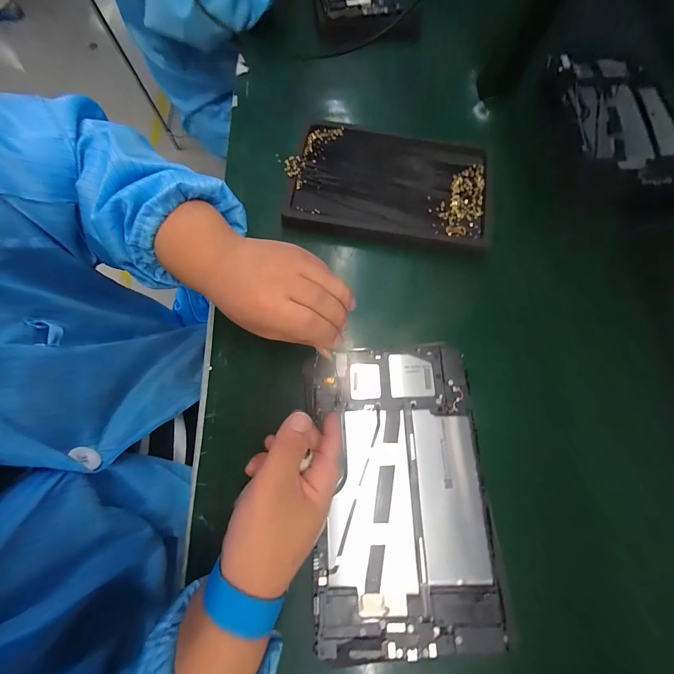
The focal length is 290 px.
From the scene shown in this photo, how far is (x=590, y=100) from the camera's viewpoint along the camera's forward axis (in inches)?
15.88

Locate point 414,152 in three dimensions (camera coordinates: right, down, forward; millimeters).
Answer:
(98, -234, 373)

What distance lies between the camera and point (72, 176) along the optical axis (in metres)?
0.197

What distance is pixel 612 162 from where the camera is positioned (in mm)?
379

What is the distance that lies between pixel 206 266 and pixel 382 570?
0.279 meters

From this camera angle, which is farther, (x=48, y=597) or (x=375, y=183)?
(x=375, y=183)

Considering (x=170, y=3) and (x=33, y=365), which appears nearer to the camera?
(x=33, y=365)

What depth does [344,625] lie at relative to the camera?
230 millimetres

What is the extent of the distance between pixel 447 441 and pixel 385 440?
5.7 cm

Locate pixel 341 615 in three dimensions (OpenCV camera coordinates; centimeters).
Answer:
(0.4, 21.9, 23.1)

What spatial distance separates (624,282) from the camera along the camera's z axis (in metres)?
0.440

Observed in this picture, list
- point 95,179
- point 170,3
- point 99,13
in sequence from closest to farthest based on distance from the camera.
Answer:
point 95,179
point 170,3
point 99,13

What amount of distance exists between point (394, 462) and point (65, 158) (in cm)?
33.2

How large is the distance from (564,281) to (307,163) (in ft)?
1.401

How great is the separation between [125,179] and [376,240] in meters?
0.246

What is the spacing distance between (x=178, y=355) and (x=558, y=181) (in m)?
0.548

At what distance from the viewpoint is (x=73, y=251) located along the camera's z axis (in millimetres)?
221

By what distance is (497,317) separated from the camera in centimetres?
51.5

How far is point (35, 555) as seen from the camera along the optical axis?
16.4cm

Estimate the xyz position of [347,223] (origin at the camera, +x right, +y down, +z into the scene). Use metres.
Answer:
(0.012, -0.133, 0.343)

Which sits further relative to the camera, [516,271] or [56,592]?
[516,271]

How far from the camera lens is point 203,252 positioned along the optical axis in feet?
0.723

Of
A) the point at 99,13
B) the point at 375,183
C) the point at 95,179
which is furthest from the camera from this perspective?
the point at 99,13
